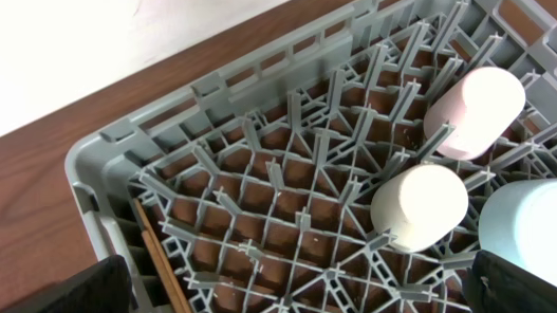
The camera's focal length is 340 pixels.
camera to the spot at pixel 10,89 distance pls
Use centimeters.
Somewhere near 39.7 cm.
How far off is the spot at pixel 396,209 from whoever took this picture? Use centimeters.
Estimated at 28.4 cm.
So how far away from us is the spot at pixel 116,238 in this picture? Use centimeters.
The camera is 31.0 cm from the spot at pixel 116,238.
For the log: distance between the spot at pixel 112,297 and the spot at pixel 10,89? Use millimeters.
Roughly 419 mm.
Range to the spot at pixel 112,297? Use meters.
That's 0.088 m.
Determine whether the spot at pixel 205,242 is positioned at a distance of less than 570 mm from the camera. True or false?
True.
